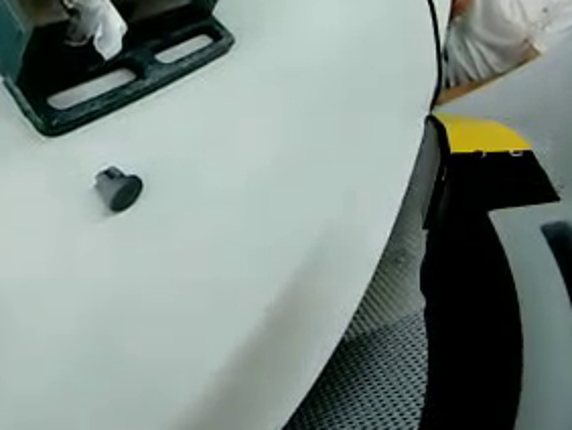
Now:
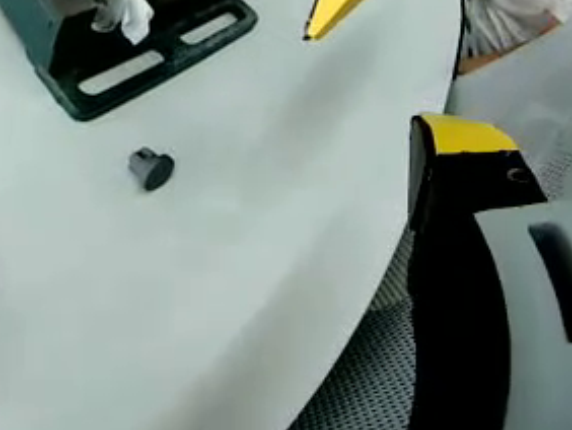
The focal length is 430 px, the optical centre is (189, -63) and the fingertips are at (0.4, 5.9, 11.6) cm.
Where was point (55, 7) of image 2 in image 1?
[26, 16]
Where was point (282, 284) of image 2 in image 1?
[268, 308]
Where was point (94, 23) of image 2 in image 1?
[66, 35]
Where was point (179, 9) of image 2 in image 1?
[154, 26]
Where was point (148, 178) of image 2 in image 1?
[115, 198]
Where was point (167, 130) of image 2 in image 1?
[137, 150]
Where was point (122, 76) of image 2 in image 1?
[93, 92]
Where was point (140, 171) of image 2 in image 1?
[107, 191]
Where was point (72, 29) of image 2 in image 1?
[41, 40]
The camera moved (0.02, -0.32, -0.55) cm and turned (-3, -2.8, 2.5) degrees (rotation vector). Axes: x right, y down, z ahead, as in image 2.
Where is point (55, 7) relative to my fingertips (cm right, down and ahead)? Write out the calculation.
Match in image 1: (26, 16)
Lens distortion: too large to triangulate
Depth by eye ≈ 17.4 cm
Right of the camera ≈ -5.7 cm
Down from the camera ≈ 2.9 cm
Offset = (right, down, depth) - fingertips = (-5.7, 2.9, 17.4) - (0.4, 5.9, 11.6) = (-6.1, -3.0, 5.8) cm
Between the fingers? no
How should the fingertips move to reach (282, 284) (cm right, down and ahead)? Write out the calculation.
Match in image 1: (268, 308)
Lens distortion: too large to triangulate
Depth by eye ≈ 13.8 cm
Right of the camera ≈ 4.1 cm
Down from the camera ≈ 15.1 cm
Offset = (right, down, depth) - fingertips = (4.1, 15.1, 13.8) - (0.4, 5.9, 11.6) = (3.7, 9.2, 2.2) cm
Between the fingers? no
